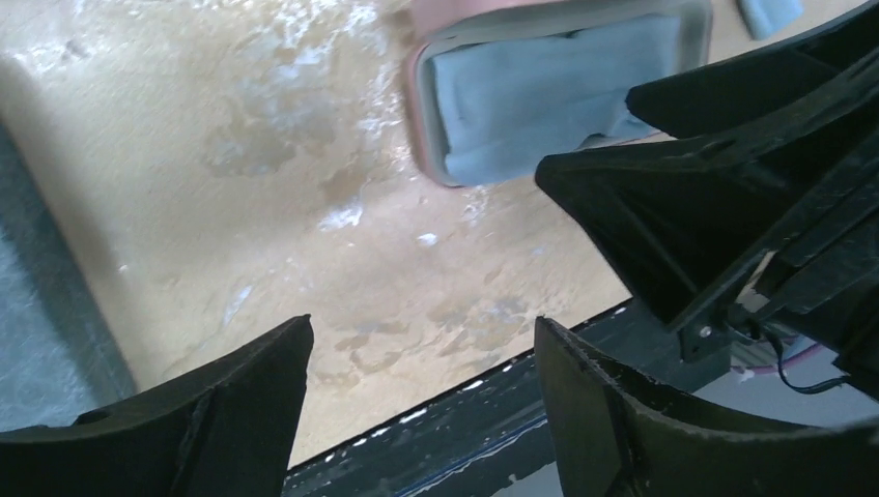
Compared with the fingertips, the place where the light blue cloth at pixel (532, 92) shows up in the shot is higher.
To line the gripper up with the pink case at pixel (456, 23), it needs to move 0.5 in to the right.
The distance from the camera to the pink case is 7.4 in.
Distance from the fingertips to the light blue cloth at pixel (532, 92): 5.2 in.
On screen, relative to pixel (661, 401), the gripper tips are higher.
